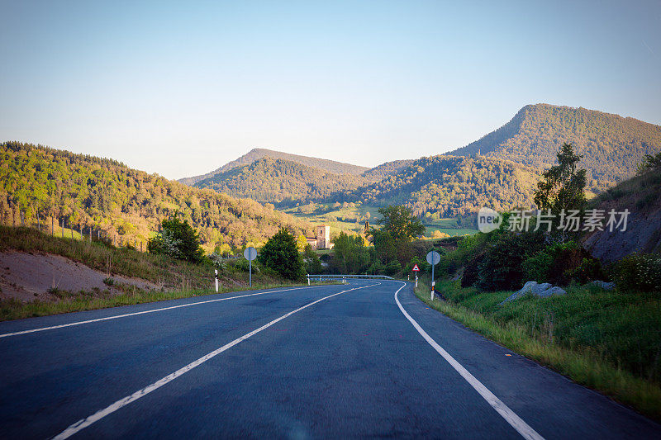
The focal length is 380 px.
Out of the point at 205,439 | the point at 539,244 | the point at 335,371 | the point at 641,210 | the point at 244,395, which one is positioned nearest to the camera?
the point at 205,439

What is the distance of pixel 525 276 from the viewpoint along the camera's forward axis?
23.6 meters

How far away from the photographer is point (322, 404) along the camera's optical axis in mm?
3557

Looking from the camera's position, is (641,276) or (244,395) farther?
(641,276)

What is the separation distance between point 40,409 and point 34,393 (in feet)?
1.63

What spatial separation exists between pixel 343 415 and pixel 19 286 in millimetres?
12965

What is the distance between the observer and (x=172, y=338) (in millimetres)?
6445

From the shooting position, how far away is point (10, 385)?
12.1ft

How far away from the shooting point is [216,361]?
500 centimetres

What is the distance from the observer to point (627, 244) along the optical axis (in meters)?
18.2

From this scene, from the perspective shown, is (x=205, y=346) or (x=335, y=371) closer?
(x=335, y=371)

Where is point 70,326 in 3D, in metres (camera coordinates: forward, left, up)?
(7.06, 4.87, -2.00)

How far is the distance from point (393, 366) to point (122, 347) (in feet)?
12.9

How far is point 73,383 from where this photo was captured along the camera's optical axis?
12.6 ft

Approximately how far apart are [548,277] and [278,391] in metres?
20.1

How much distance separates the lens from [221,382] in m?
4.13

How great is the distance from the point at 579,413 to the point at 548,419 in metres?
0.42

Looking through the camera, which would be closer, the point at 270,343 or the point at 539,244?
the point at 270,343

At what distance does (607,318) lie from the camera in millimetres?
9391

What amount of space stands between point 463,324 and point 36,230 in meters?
18.7

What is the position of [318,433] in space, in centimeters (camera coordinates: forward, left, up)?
(291, 9, -165)

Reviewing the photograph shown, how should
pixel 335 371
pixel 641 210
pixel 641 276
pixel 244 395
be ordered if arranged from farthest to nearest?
pixel 641 210 > pixel 641 276 > pixel 335 371 > pixel 244 395

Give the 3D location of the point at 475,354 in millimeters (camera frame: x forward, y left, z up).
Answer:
(6328, -2435, -2262)
